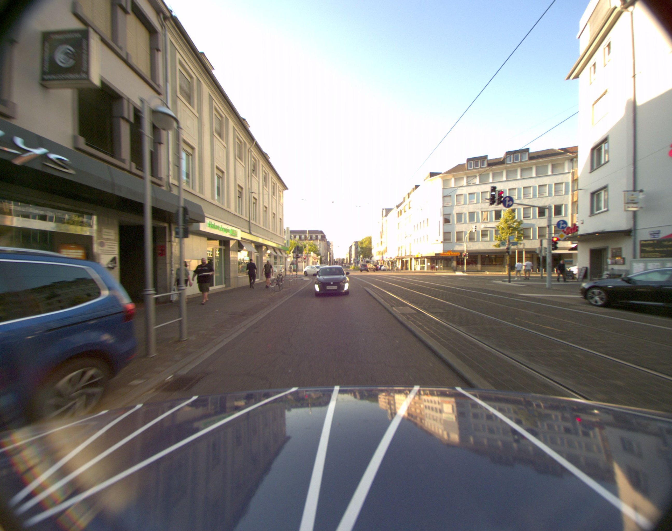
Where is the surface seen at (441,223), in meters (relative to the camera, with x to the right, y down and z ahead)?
(17.72, -7.56, 40.12)

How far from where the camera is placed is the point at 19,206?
4.99m

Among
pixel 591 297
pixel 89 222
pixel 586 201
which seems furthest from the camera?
pixel 586 201

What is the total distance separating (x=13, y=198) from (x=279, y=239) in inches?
873

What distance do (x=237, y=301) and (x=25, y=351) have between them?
29.8 feet

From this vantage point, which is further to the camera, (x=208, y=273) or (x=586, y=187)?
(x=586, y=187)

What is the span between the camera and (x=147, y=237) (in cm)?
902

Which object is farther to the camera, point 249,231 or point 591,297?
point 249,231

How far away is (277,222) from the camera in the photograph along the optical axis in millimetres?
26080

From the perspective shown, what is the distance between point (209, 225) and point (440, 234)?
37.8 meters

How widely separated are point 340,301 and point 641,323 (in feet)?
28.7

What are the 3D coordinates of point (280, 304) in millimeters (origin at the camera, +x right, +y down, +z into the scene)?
(-2463, 1595, 10303)

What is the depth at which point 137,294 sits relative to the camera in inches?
148

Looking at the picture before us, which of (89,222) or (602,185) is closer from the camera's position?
(89,222)

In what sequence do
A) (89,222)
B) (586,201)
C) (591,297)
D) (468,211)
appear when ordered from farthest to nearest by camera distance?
(468,211) → (586,201) → (591,297) → (89,222)

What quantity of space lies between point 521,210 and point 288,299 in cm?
3976

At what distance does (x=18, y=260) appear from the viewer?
533 cm

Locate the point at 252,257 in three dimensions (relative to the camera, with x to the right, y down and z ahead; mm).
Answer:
(-6484, -810, 18078)

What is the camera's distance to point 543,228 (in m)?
34.7

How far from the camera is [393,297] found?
1098cm

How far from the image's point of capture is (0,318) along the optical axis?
6.04 feet

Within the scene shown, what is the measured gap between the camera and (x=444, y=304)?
8.95 meters

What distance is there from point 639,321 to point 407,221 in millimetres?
52502
